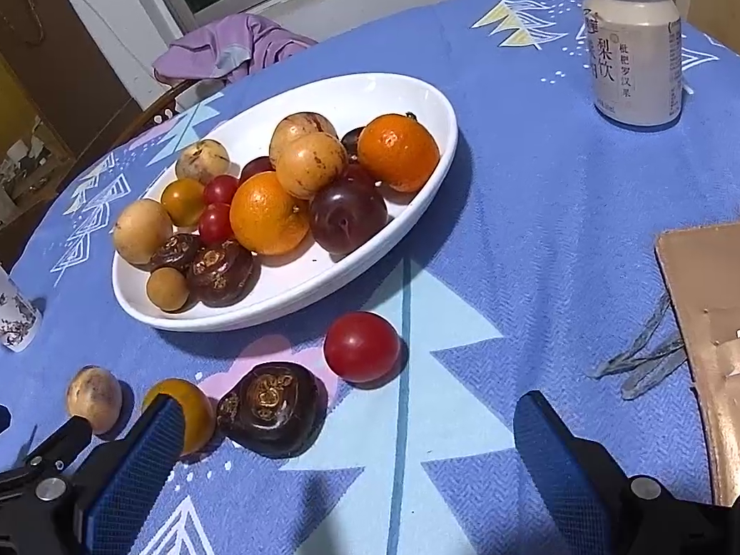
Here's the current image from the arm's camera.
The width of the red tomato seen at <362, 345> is 1.3 inches.
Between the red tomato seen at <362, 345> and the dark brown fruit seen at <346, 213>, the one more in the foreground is the red tomato.
